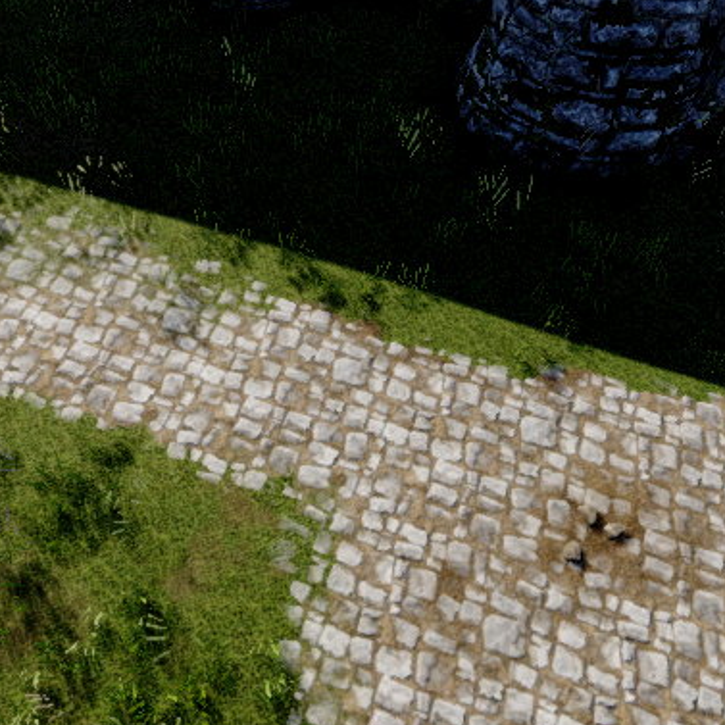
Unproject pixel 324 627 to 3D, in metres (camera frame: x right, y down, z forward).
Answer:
(-0.50, 3.15, 7.37)

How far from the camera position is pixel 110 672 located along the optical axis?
6846 mm

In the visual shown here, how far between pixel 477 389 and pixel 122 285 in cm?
575

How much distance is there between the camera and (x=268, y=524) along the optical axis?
25.9 ft

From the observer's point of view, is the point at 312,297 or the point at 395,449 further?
the point at 312,297

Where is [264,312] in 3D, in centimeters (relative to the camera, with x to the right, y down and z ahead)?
(-157, -78, 947)

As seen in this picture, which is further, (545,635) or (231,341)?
(231,341)

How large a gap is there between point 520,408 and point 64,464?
20.6 ft

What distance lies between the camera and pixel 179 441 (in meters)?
8.26

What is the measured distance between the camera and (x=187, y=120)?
11408mm

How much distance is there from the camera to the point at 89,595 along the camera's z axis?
7196 millimetres

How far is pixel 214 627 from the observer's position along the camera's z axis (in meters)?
7.21

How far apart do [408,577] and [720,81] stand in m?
9.75

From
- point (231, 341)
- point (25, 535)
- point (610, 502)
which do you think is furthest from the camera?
point (231, 341)

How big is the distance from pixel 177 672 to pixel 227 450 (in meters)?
2.71

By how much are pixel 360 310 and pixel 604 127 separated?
561 centimetres

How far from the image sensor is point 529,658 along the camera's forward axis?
7.51 meters

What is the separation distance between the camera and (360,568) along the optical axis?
7.75 m

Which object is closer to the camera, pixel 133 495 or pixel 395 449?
pixel 133 495

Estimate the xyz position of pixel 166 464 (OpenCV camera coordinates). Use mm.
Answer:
(-2664, 1369, 8064)

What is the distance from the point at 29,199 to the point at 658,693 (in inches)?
458

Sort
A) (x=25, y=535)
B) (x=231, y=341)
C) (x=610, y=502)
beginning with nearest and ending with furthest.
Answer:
1. (x=25, y=535)
2. (x=610, y=502)
3. (x=231, y=341)

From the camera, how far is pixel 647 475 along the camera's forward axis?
884cm
